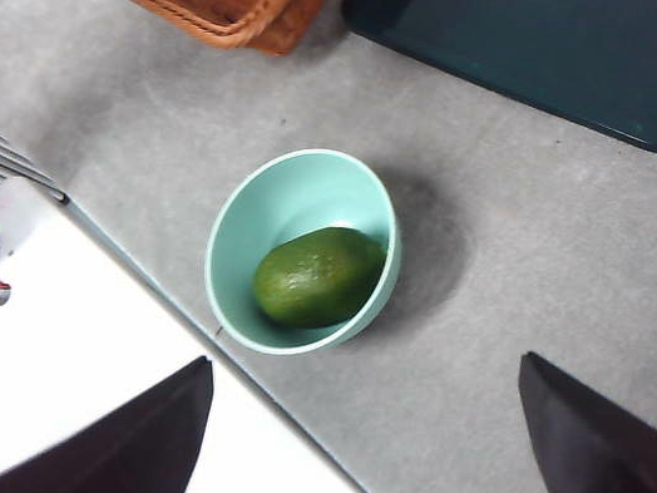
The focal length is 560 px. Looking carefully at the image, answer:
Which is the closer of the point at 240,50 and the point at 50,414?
the point at 50,414

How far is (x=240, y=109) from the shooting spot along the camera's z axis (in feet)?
1.47

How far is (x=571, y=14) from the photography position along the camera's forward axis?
341mm

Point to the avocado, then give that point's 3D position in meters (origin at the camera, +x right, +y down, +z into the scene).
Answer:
(319, 275), at (-0.005, 0.016, 0.311)

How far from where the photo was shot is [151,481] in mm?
97

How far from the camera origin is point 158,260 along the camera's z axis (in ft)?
1.44

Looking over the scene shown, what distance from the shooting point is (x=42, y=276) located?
49.0cm

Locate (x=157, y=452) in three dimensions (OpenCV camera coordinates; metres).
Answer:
(-0.029, 0.035, 0.099)

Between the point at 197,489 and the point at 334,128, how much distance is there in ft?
0.84

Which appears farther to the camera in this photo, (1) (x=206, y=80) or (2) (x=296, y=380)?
(1) (x=206, y=80)

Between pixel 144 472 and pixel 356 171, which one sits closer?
pixel 144 472

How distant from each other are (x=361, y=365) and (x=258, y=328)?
0.216ft

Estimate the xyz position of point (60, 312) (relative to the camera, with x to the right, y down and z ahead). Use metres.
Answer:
(-0.212, 0.053, 0.467)

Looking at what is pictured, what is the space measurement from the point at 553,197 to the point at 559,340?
0.08 metres

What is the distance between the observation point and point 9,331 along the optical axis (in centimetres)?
48.7

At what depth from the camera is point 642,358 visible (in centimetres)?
27.3

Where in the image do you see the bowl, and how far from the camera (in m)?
(282, 203), 0.367 m

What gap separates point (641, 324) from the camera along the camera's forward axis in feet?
0.91

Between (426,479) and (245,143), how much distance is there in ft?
0.88
